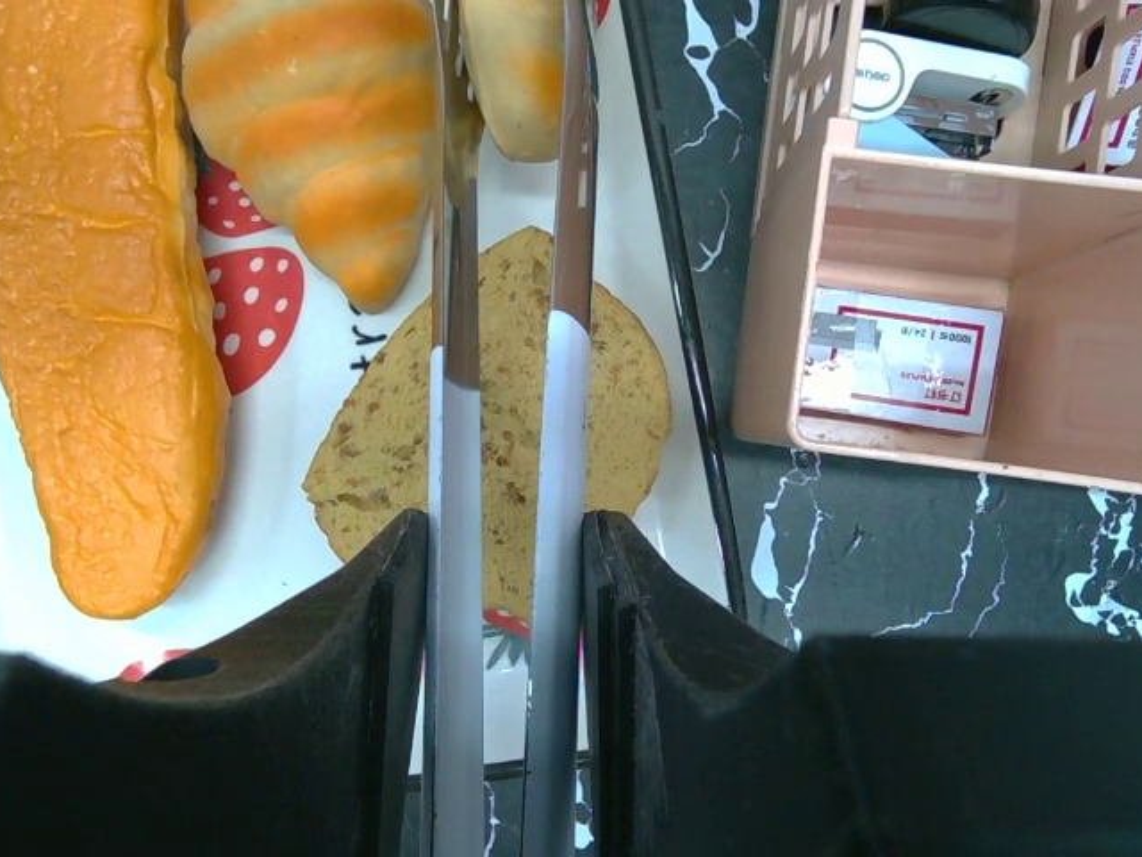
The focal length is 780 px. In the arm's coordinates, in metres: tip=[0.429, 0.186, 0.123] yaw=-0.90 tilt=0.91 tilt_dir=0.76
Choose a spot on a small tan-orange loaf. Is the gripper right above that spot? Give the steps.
Small tan-orange loaf: at (518, 54)
Going straight down, the gripper lands at: (556, 498)
Offset right in the image ~ -0.005 m
Offset up in the image ~ 0.119 m
Image right, in the arm's axes = (cos(yaw), sin(yaw)) = (cos(-0.90), sin(-0.90)) = (0.622, -0.783)
Image up, in the arm's axes = (-sin(yaw), cos(yaw)) = (0.783, 0.622)
Move = offset right * image right + offset up * image up = -0.005 * (0.622, -0.783) + 0.119 * (0.783, 0.622) = (0.090, 0.078) m
New position = tip + move = (0.429, 0.186) + (0.090, 0.078) = (0.519, 0.264) m
Distance to move = sqrt(0.090**2 + 0.078**2) = 0.119 m
Lined up (within 0.02 m)? 0.119 >= 0.02, so no
